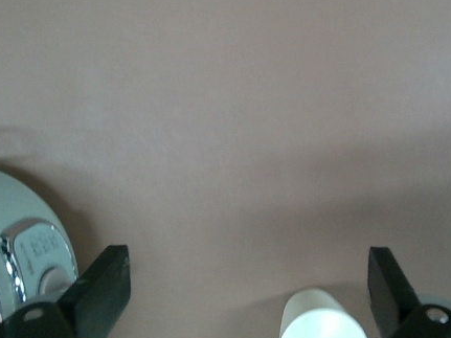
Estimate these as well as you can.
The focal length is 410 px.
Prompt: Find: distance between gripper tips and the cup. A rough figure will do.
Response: Approx. 0.20 m.

